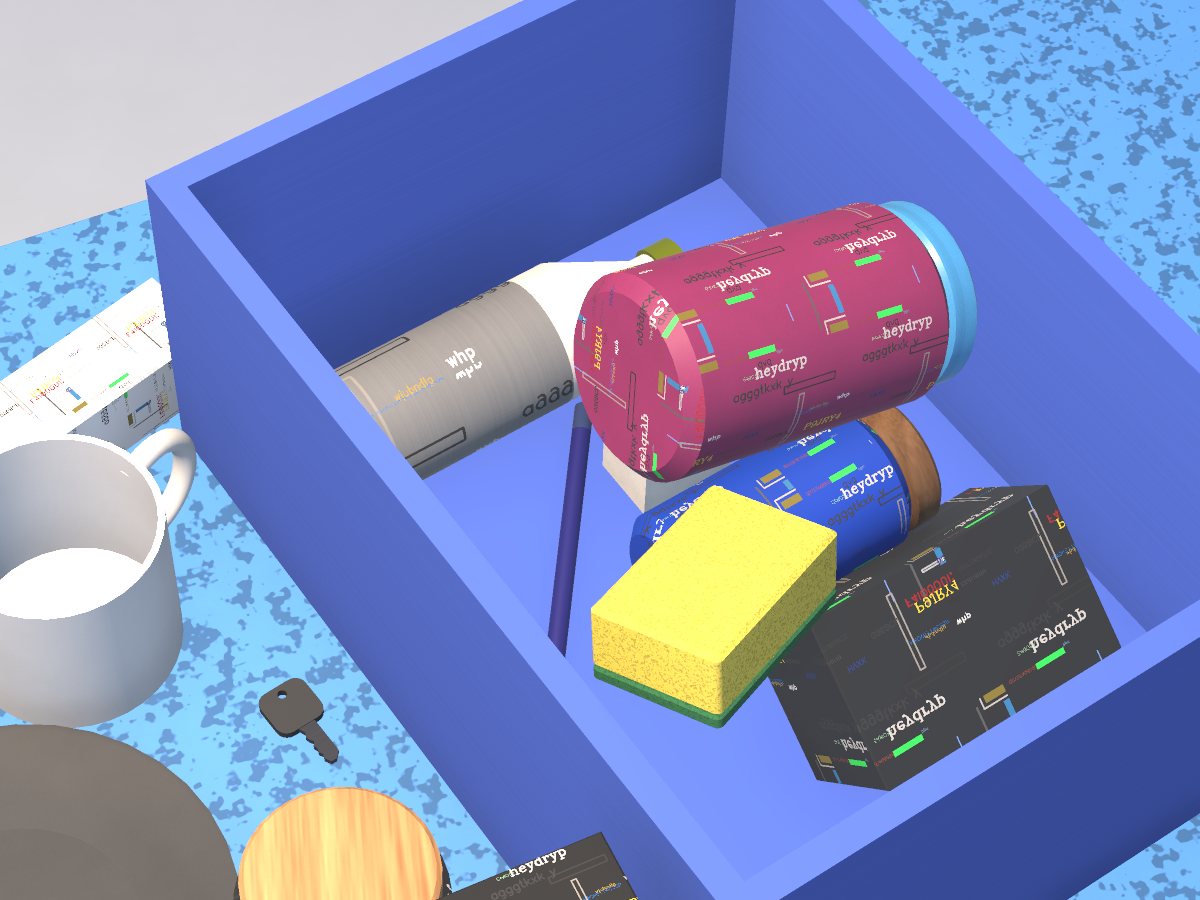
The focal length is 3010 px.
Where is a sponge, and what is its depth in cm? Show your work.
Location: (714, 606)
Edge pixels: (634, 693), (792, 515)
Size in pixels = √((792 − 634)² + (693 − 515)²) = 238 px
Physical size ≈ 9.2 cm
Depth = focal length × physical size ÷ size in pixels = 3010 × 9.2 ÷ 238 = 116.4 cm
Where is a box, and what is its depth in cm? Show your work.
Location: (943, 639)
Edge pixels: (791, 725), (1076, 548)
Size in pixels = √((1076 − 791)² + (725 − 548)²) = 335 px
Physical size ≈ 13.6 cm
Depth = focal length × physical size ÷ size in pixels = 3010 × 13.6 ÷ 335 = 122.2 cm
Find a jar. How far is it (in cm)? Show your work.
Location: (772, 336)
Edge pixels: (581, 395), (971, 278)
Size in pixels = √((971 − 581)² + (395 − 278)²) = 407 px
Physical size ≈ 16.0 cm
Depth = focal length × physical size ÷ size in pixels = 3010 × 16.0 ÷ 407 = 118.3 cm
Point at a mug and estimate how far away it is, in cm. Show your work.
Location: (75, 559)
Edge pixels: (98, 439), (98, 723)
Size in pixels = 723 − 439 = 284 px
Physical size ≈ 11.8 cm
Depth = focal length × physical size ÷ size in pixels = 3010 × 11.8 ÷ 284 = 125.1 cm
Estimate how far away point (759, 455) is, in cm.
120.5
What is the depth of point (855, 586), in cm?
119.6
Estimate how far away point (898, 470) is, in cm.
120.4
